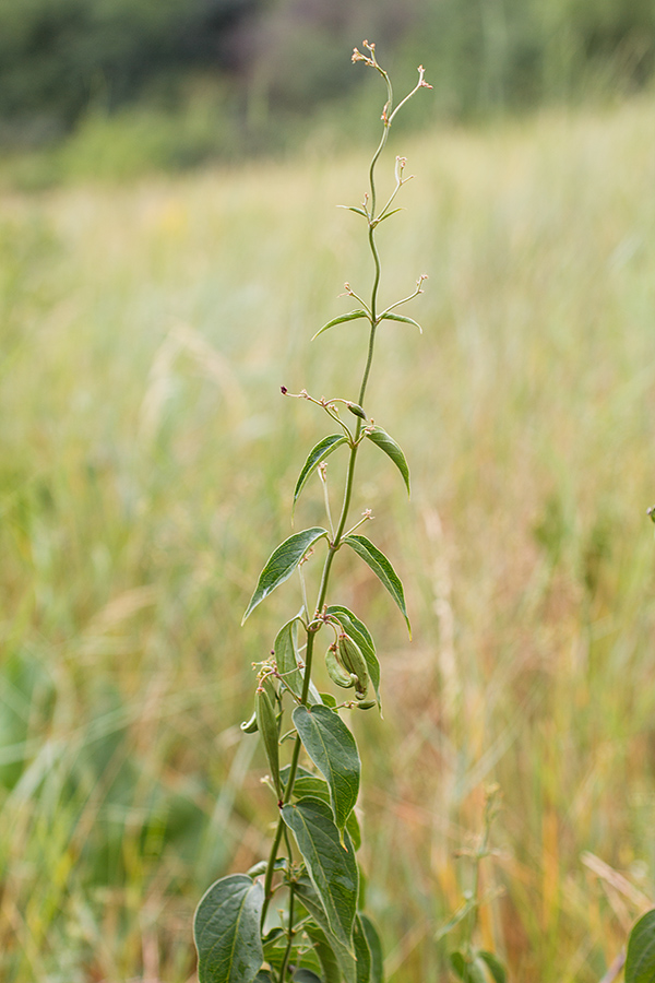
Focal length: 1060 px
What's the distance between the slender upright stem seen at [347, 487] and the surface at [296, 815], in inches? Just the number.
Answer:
6.0
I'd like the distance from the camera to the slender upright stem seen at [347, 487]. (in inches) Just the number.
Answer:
17.8
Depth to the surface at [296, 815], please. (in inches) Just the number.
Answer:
18.8
